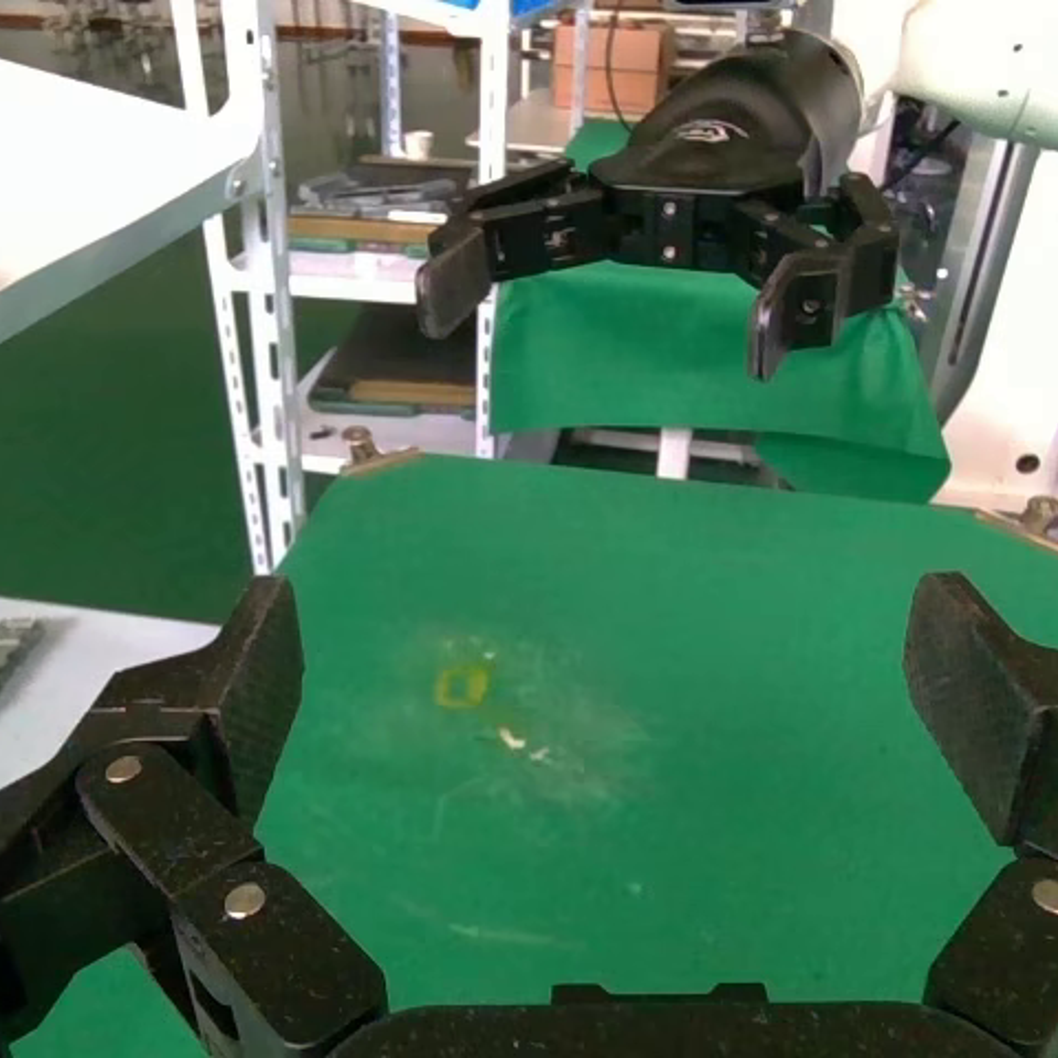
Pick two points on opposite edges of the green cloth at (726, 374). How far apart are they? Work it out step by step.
Physical size ≈ 74.6 cm
Endpoints: (499, 330), (934, 416)
Size in the image = √((934 - 499)² + (416 - 330)²) = 443 px
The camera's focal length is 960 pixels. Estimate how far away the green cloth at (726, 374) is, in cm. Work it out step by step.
Distance = focal length × physical size / size in the image = 960 × 74.6 / 443 = 161.7 cm
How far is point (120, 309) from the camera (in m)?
3.75
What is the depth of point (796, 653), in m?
0.70
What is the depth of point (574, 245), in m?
0.36
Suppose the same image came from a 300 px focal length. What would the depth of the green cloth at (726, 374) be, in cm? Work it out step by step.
Distance = focal length × physical size / size in the image = 300 × 74.6 / 443 = 50.5 cm
